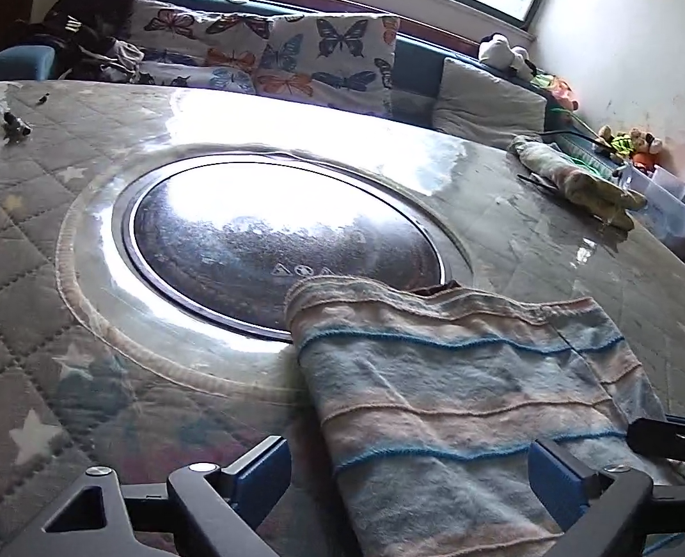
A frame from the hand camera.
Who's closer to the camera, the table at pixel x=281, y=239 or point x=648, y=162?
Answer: the table at pixel x=281, y=239
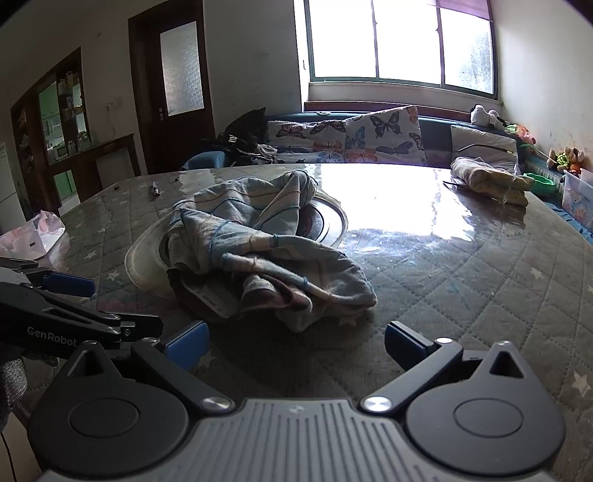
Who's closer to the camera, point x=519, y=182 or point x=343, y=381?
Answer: point x=343, y=381
